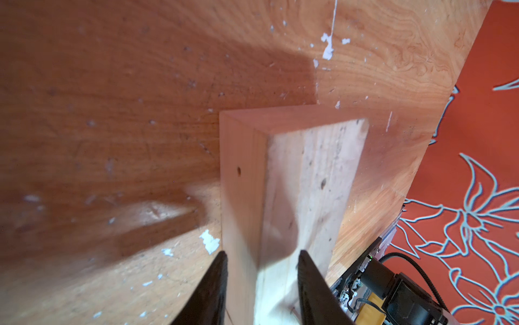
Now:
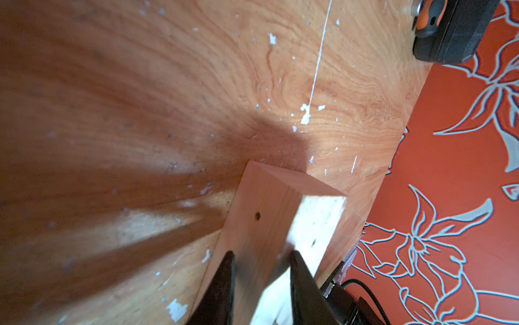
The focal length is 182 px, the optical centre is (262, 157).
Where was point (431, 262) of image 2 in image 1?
[489, 240]
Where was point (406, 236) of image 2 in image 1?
[457, 211]
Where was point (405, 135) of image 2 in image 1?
[454, 96]
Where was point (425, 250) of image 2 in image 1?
[482, 227]
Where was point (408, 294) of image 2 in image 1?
[460, 275]
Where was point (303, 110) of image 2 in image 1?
[324, 42]
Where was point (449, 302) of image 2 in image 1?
[514, 285]
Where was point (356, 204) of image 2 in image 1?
[393, 173]
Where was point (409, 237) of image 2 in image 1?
[461, 213]
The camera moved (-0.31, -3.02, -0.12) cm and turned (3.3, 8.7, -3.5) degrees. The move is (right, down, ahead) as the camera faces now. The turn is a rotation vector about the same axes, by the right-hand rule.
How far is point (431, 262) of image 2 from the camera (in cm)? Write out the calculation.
Same point in image 1: (489, 240)
Lens distortion: small, but non-square pixels can throw off triangulation
Depth: about 57.8 cm
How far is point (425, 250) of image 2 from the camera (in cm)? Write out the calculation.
Same point in image 1: (482, 227)
Lens distortion: small, but non-square pixels can throw off triangulation
Depth: about 58.7 cm
